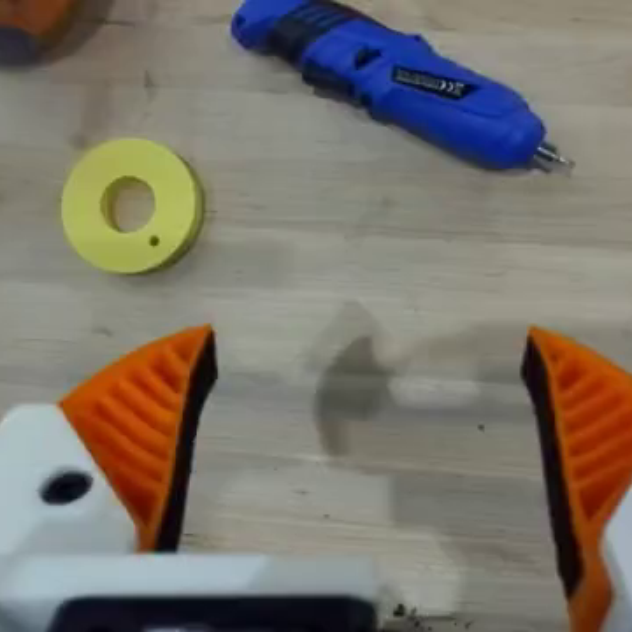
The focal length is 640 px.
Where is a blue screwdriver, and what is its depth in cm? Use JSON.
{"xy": [388, 79], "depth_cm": 37.7}
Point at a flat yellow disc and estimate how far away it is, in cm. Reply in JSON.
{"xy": [130, 204], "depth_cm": 42.4}
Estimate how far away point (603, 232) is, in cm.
40.1
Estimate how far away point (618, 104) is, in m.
0.41
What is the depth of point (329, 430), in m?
0.41
